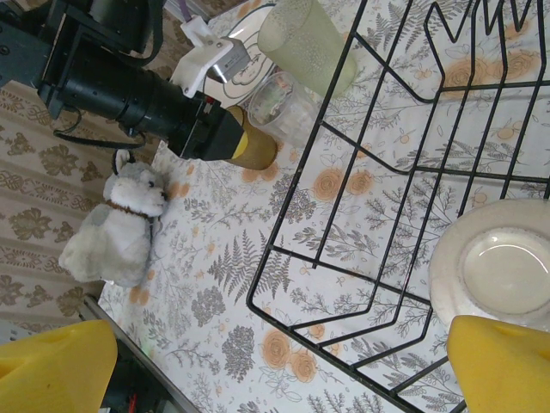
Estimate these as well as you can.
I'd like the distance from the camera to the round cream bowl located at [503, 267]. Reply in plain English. Measured from the camera, the round cream bowl located at [503, 267] is 0.177m away.
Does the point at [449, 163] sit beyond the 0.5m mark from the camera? Nope
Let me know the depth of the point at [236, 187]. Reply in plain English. The depth of the point at [236, 187] is 0.514m.
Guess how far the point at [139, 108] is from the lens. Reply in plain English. The range from the camera to the point at [139, 108] is 0.298m.
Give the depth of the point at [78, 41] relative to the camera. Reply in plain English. The distance from the camera to the point at [78, 41] is 0.252m.
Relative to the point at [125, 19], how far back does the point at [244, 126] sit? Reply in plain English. In this image, the point at [244, 126] is behind the point at [125, 19] by roughly 0.154m.
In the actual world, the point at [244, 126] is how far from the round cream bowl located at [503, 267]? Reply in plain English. Straight-line distance, the point at [244, 126] to the round cream bowl located at [503, 267]: 0.314m.
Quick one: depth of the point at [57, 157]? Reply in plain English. As far as I can tell, the point at [57, 157] is 0.694m from the camera.
